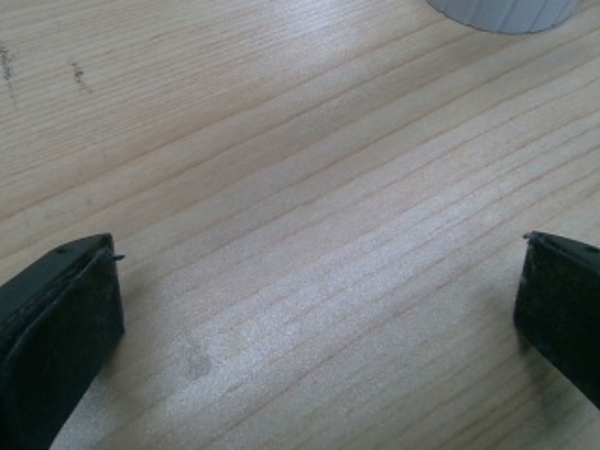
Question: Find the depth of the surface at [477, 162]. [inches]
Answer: Its depth is about 4.7 inches.

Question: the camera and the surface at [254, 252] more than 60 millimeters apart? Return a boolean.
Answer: True

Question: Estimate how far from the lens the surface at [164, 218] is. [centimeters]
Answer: 10.6 centimeters from the camera.

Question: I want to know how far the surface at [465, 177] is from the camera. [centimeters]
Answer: 11.6 centimeters.

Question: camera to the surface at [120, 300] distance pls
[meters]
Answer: I'd say 0.090 meters.

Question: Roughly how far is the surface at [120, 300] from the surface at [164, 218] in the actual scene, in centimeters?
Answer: It comes to 2.5 centimeters.

